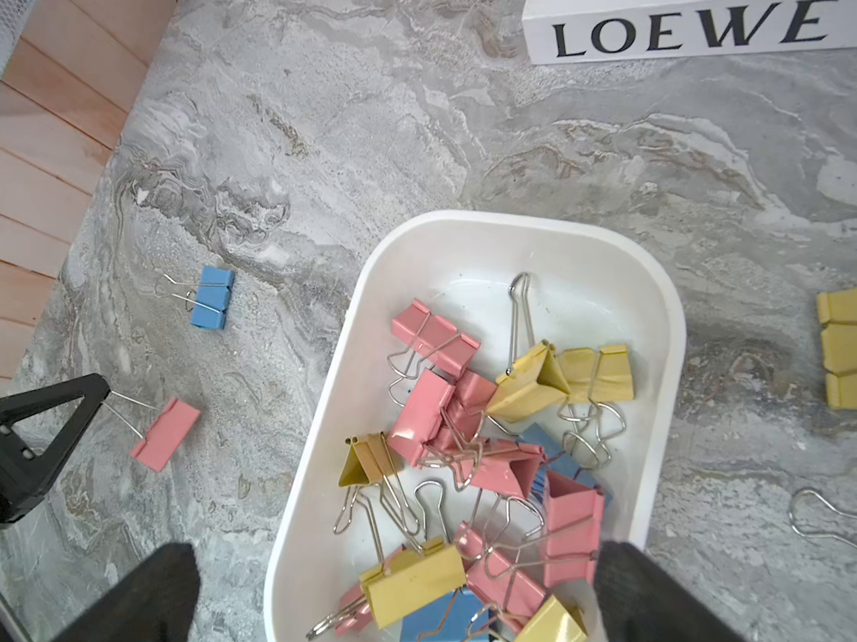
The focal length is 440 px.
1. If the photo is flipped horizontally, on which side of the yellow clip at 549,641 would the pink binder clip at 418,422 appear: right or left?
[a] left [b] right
[b]
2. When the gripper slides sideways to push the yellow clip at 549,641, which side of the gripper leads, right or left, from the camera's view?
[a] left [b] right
[b]
